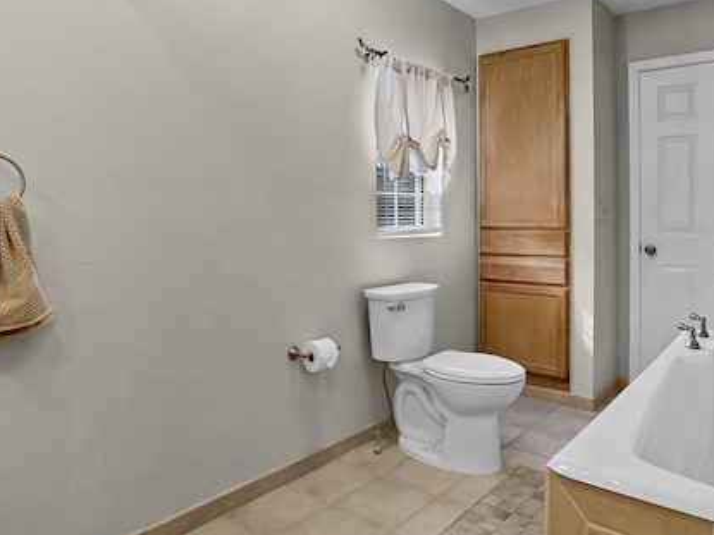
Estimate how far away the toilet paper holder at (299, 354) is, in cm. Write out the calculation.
Edges: (286, 353), (339, 352)
True size ≈ 22.9 cm
Apparent size = √((339 − 286)² + (353 − 352)²) = 53 px
Focal length ≈ 550 px
Distance = focal length × true size / apparent size = 550 × 22.9 / 53 = 237.6 cm
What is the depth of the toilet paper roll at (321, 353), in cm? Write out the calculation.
Edges: (302, 352), (339, 352)
True size ≈ 16.2 cm
Apparent size = 339 − 302 = 37 px
Distance = focal length × true size / apparent size = 550 × 16.2 / 37 = 240.8 cm
